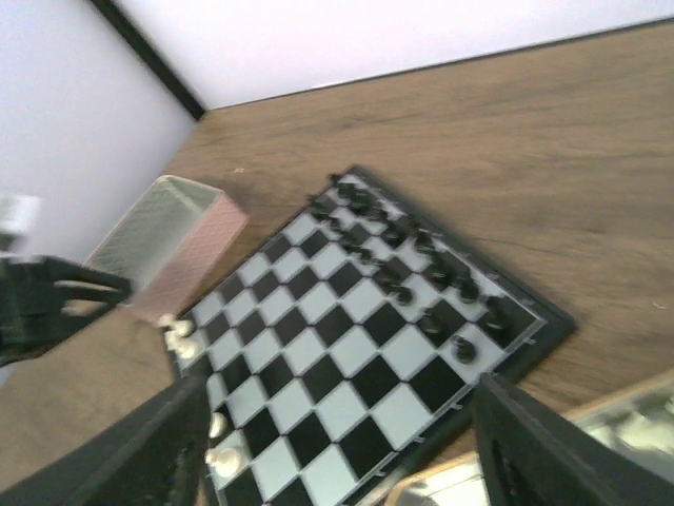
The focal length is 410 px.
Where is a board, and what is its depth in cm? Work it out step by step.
Pixel: (342, 353)
Edge pixels: (206, 481), (465, 241)
Apparent size = √((465 − 206)² + (481 − 241)²) = 353 px
Physical size ≈ 27.6 cm
Depth = focal length × physical size ÷ apparent size = 410 × 27.6 ÷ 353 = 32.1 cm
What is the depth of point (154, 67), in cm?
76.2
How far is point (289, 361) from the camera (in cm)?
34.3
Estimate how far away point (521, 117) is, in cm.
40.2
